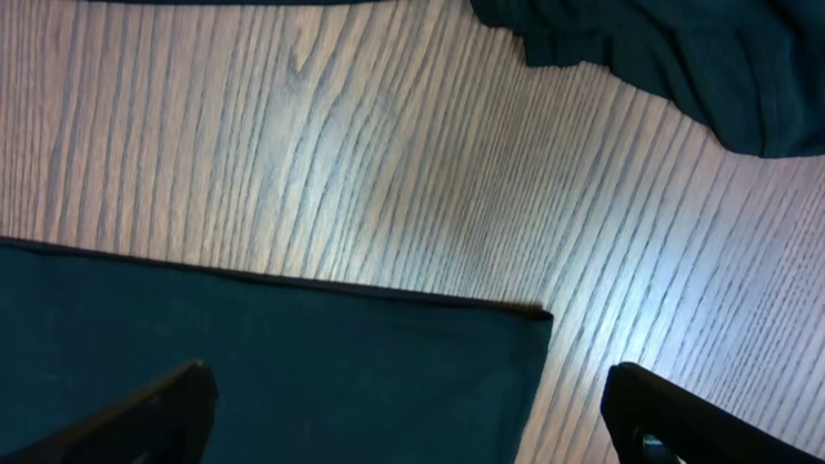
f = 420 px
On which side, left or right, of the fingers is the shirt seen at (522, 330)? Answer in a sentence.
The side of the gripper that the shirt seen at (522, 330) is on is the right.
Quick check: fingertips to the shirt seen at (522, 330), along the approach axis, how far? Measure in metres. A rough figure will do. Answer in a sentence.
Along where the gripper points, the separation between its tips and the shirt seen at (522, 330) is 0.12 meters.
